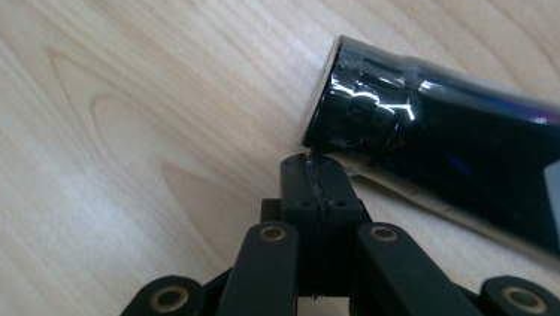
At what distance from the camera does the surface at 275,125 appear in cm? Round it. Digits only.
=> 13
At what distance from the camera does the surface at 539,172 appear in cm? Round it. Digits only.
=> 10
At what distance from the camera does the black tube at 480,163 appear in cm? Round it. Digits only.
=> 10
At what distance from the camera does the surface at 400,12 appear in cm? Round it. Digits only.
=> 13
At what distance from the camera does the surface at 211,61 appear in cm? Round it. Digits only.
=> 13
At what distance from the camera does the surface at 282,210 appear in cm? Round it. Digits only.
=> 8
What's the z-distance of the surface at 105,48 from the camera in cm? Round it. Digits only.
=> 14
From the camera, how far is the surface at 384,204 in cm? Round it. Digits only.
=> 13
